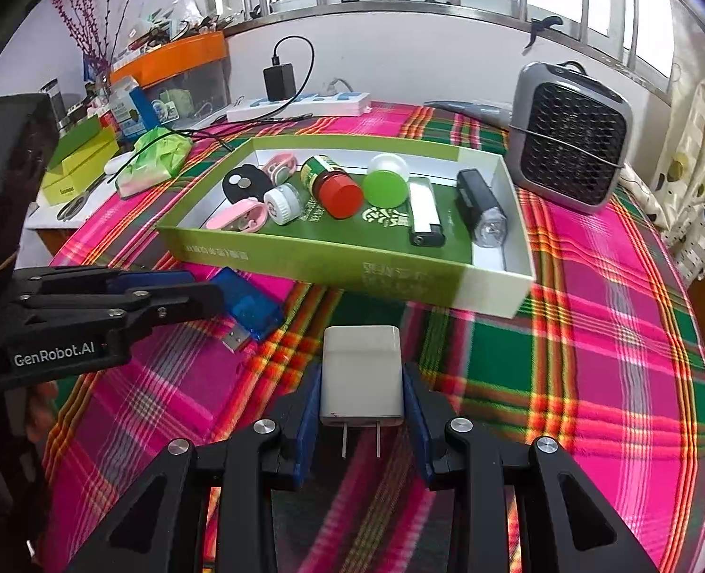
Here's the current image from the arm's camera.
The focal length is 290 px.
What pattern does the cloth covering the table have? Colourful plaid
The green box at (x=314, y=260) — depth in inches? 6.1in
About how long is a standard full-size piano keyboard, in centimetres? About 122 cm
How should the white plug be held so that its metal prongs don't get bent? Grip it by the sides of its plastic body and keep the prongs clear of hard surfaces.
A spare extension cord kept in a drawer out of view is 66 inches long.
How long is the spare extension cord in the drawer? The spare extension cord is 66 inches long.
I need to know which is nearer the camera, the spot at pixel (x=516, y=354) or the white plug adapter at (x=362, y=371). the white plug adapter at (x=362, y=371)
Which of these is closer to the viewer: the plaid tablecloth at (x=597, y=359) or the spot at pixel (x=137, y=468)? the spot at pixel (x=137, y=468)
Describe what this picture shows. A gripper holds a white plug over a cloth-covered table, with an open box of small items and a grey appliance behind it and another robot gripper at the left.
